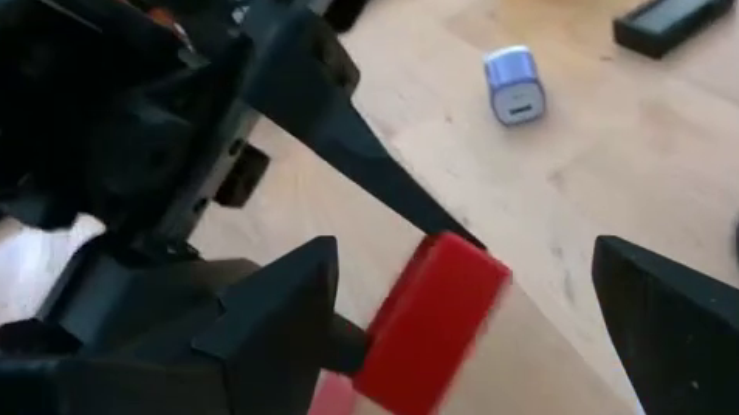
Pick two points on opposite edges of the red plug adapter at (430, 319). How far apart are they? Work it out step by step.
Actual size ≈ 3.5 cm
Edges: (381, 406), (472, 246)
Size in the image = √((472 - 381)² + (406 - 246)²) = 184 px
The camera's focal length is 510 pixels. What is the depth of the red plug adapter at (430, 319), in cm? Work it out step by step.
Depth = focal length × actual size / size in the image = 510 × 3.5 / 184 = 9.7 cm
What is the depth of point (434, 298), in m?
0.10
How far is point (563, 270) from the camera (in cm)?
21.8
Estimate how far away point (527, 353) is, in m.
0.20
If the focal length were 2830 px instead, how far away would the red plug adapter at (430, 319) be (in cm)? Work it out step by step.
Depth = focal length × actual size / size in the image = 2830 × 3.5 / 184 = 53.8 cm
